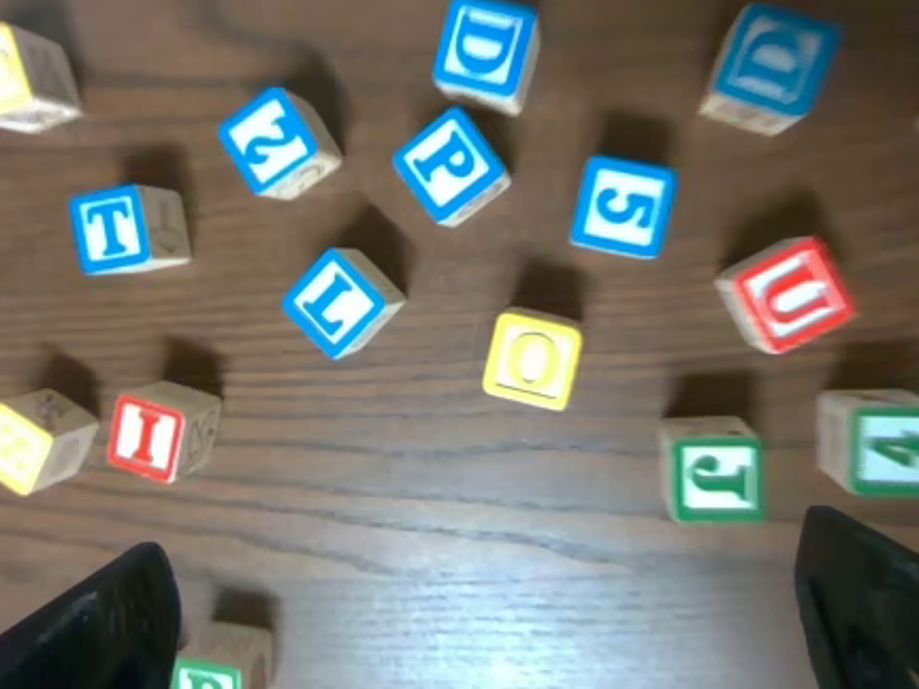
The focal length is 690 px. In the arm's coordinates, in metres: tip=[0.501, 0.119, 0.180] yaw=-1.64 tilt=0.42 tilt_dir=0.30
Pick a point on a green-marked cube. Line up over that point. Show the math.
Green-marked cube: at (711, 444)
Spot straight below the gripper: (534, 412)
Offset right in the image ≈ 0.061 m
Offset up in the image ≈ -0.010 m
Image right, in the arm's axes = (cos(yaw), sin(yaw)) = (cos(-1.64), sin(-1.64)) = (-0.069, -0.998)
Image up, in the arm's axes = (-sin(yaw), cos(yaw)) = (0.998, -0.069)
Move = offset right × image right + offset up × image up = 0.061 × (-0.069, -0.998) + (-0.010) × (0.998, -0.069) = (-0.014, -0.060) m
New position = tip + move = (0.501, 0.119) + (-0.014, -0.060) = (0.487, 0.059) m
Distance to move = √((-0.014)² + (-0.060)²) = 0.062 m
Lined up to begin with (within 0.02 m)? 0.062 ≥ 0.02, so no
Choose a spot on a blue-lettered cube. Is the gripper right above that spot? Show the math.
Blue-lettered cube: at (455, 173)
Spot straight below the gripper: (534, 412)
Offset right in the image ≈ -0.028 m
Offset up in the image ≈ 0.083 m
Image right, in the arm's axes = (cos(yaw), sin(yaw)) = (cos(-1.64), sin(-1.64)) = (-0.069, -0.998)
Image up, in the arm's axes = (-sin(yaw), cos(yaw)) = (0.998, -0.069)
Move = offset right × image right + offset up × image up = -0.028 × (-0.069, -0.998) + 0.083 × (0.998, -0.069) = (0.085, 0.022) m
New position = tip + move = (0.501, 0.119) + (0.085, 0.022) = (0.586, 0.141) m
Distance to move = √(0.085² + 0.022²) = 0.088 m
Lined up (within 0.02 m)? 0.088 ≥ 0.02, so no
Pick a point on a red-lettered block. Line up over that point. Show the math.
Red-lettered block: at (785, 299)
Spot straight below the gripper: (534, 412)
Offset right in the image ≈ 0.083 m
Offset up in the image ≈ 0.040 m
Image right, in the arm's axes = (cos(yaw), sin(yaw)) = (cos(-1.64), sin(-1.64)) = (-0.069, -0.998)
Image up, in the arm's axes = (-sin(yaw), cos(yaw)) = (0.998, -0.069)
Move = offset right × image right + offset up × image up = 0.083 × (-0.069, -0.998) + 0.040 × (0.998, -0.069) = (0.034, -0.086) m
New position = tip + move = (0.501, 0.119) + (0.034, -0.086) = (0.535, 0.033) m
Distance to move = √(0.034² + (-0.086)²) = 0.092 m
Lined up to begin with (within 0.02 m)? 0.092 ≥ 0.02, so no
